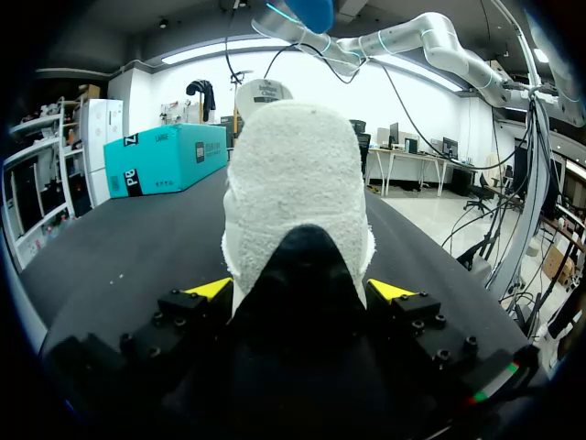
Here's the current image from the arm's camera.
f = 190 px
I'd like the distance from the camera to the spot at pixel (166, 134).
(1) 0.32 m (2) 0.60 m
Answer:
1
I'd like the distance from the camera to the spot at pixel (416, 71).
(1) 4.95 m (2) 2.36 m (3) 1.12 m
Answer:
2
I'd like the distance from the camera to the spot at pixel (411, 165).
(1) 1.28 m (2) 0.80 m (3) 2.04 m (4) 3.26 m
Answer:
4
I'd like the distance from the camera to the spot at pixel (388, 127).
(1) 5.22 m (2) 3.05 m (3) 1.78 m (4) 1.04 m
Answer:
2
I'd like the distance from the camera to the spot at pixel (304, 57).
(1) 1.10 m (2) 1.65 m (3) 2.47 m
Answer:
3
I'd like the distance from the camera to the spot at pixel (324, 245).
(1) 0.13 m (2) 0.06 m
Answer:
2
How far back from the lens is the spot at pixel (404, 202)?
(1) 3.69 m (2) 5.20 m (3) 1.86 m (4) 2.62 m
Answer:
4
What is the distance between the spot at pixel (388, 127) and the spot at pixel (324, 245), measured point to point?
(1) 3.81 m (2) 2.29 m
Answer:
1
